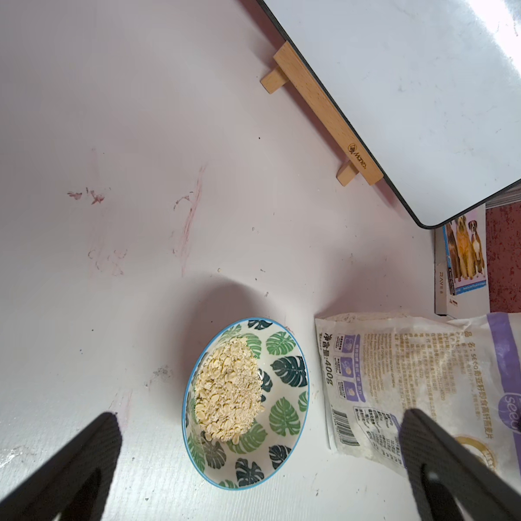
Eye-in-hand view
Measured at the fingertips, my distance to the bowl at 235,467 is 176 mm.
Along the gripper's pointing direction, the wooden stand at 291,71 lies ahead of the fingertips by 312 mm.
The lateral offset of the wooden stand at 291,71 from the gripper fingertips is 34 mm right.
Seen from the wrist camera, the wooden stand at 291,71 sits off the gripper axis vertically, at 115 mm up.
